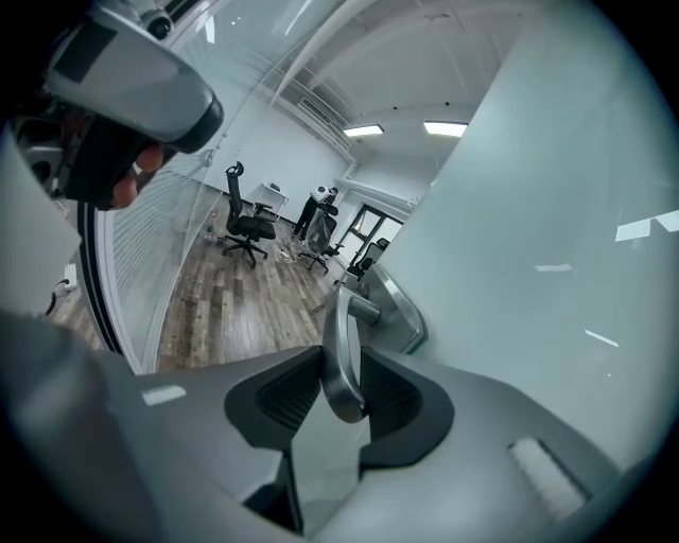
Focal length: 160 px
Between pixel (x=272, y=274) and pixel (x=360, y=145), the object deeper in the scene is pixel (x=360, y=145).
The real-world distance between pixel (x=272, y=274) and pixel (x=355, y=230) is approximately 2.88 metres.
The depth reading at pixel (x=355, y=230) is 4.33 metres.
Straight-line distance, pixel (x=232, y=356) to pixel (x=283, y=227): 3.36 metres.
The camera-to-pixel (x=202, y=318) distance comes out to 0.96 metres.
